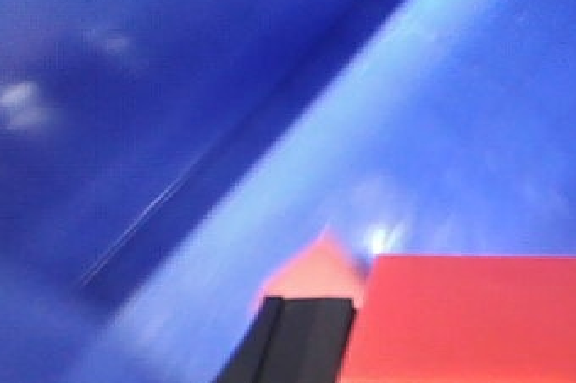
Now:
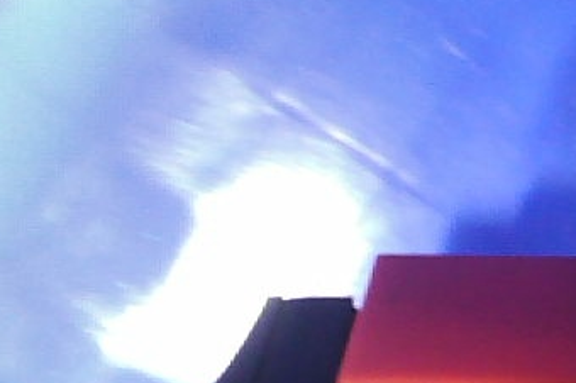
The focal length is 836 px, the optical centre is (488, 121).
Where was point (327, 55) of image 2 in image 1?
[522, 91]
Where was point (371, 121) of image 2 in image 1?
[542, 122]
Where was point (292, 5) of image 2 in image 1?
[506, 69]
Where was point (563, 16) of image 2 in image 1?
out of view
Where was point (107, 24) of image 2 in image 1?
[417, 74]
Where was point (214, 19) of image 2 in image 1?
[468, 74]
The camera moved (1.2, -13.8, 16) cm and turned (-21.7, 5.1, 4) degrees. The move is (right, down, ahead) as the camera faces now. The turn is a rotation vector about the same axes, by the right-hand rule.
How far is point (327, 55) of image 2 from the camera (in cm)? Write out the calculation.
Match in image 1: (522, 91)
Lens distortion: small
Without the rotation = (522, 91) rotated by (21.7, -5.1, -4) degrees = (432, -247)
Parallax in y = -247 − 55 = -302 px
Pixels from centre = -247 − 121 = -368 px
Depth = (focal length × move down − pixels from centre × move ahead) / parallax = (836 × (-13.8) − (-368) × 16) / (-302) = (-11536.8 − (-5888)) / (-302) = -5648.8 / (-302) = 18.7 cm
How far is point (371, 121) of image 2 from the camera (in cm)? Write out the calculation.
Match in image 1: (542, 122)
Lens distortion: small
Without the rotation = (542, 122) rotated by (21.7, -5.1, -4) degrees = (456, -212)
Parallax in y = -212 − 121 = -333 px
Pixels from centre = -212 − 121 = -333 px
Depth = (focal length × move down − pixels from centre × move ahead) / parallax = (836 × (-13.8) − (-333) × 16) / (-333) = (-11536.8 − (-5328)) / (-333) = -6208.8 / (-333) = 18.6 cm
